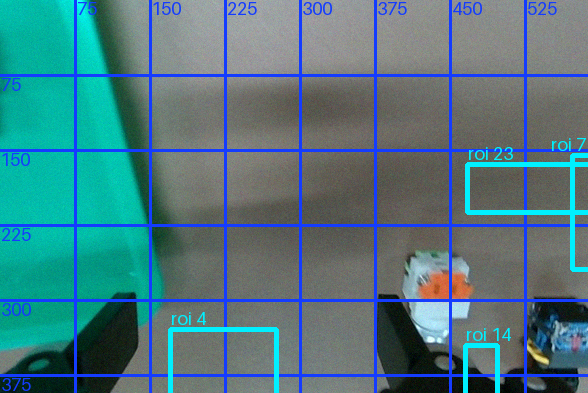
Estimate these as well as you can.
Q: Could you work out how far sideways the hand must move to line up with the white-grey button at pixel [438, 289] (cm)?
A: right by 11.1 cm
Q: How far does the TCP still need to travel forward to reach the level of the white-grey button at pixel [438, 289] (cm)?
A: 9.8 cm
